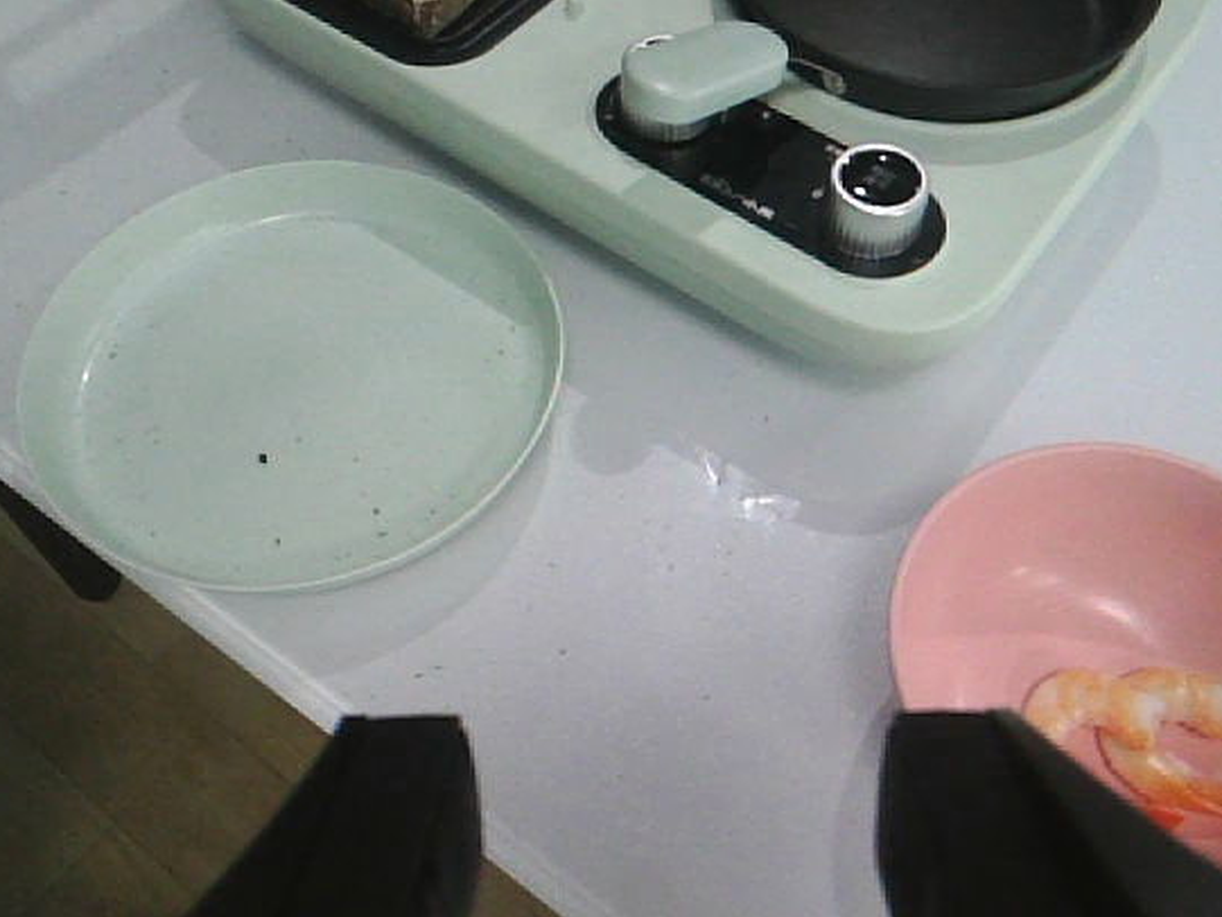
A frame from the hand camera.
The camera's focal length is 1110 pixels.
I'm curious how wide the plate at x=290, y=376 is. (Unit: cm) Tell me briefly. Looks like 18 cm.
